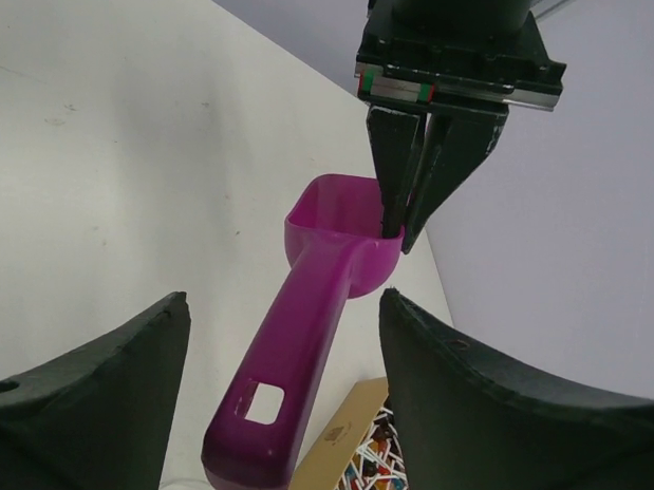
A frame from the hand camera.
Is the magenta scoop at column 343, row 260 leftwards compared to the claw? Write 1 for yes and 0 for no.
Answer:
0
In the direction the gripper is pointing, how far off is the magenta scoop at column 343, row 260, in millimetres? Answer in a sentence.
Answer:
Moving straight along its axis, the tool tip reaches the level of the magenta scoop at column 343, row 260 after 31 mm.
